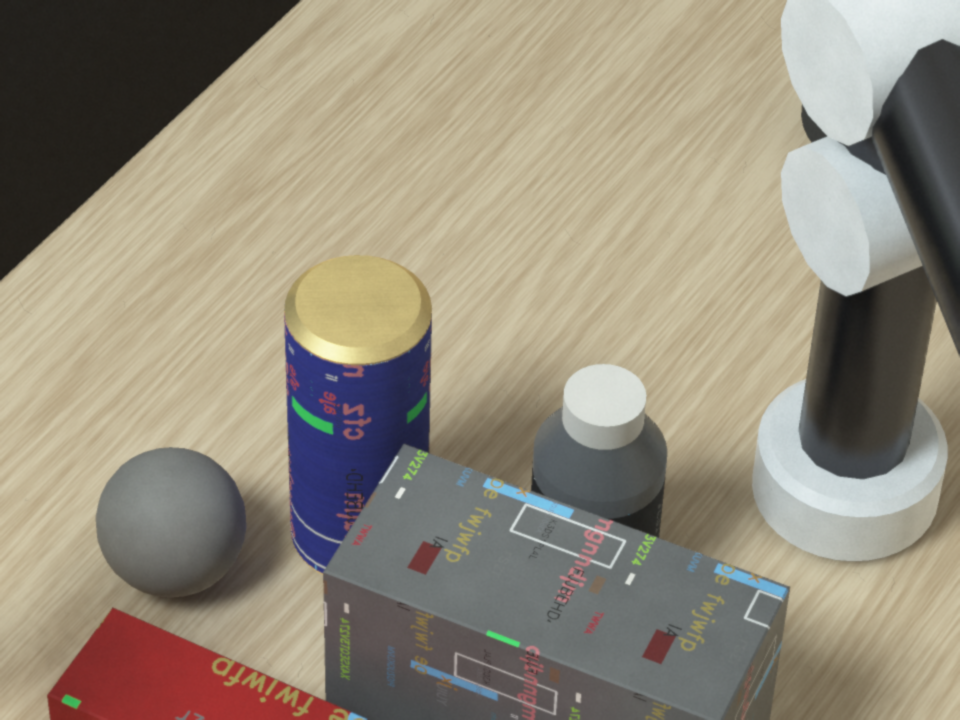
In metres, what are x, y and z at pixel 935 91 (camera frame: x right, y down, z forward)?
(0.151, -0.089, 1.081)

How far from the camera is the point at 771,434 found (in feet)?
4.132

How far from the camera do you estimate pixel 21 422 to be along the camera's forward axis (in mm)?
1300

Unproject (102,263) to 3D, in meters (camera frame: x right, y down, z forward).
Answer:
(-0.157, -0.040, 1.359)

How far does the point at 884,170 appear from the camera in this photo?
109.9cm

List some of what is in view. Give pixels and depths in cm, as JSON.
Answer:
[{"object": "ball", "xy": [170, 522], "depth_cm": 120.3}]

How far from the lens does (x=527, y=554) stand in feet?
3.745

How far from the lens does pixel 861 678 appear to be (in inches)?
48.27

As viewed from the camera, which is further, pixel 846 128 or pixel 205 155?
pixel 205 155

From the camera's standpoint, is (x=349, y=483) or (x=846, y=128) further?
(x=349, y=483)

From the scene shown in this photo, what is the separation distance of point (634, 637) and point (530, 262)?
0.284 m

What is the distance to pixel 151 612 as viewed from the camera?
4.063ft

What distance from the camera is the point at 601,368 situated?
119.2 cm

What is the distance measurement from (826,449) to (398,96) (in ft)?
0.967

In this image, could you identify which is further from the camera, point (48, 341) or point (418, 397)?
point (48, 341)

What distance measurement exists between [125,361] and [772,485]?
0.885 ft

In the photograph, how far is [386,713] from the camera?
118.0cm

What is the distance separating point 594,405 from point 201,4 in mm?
501
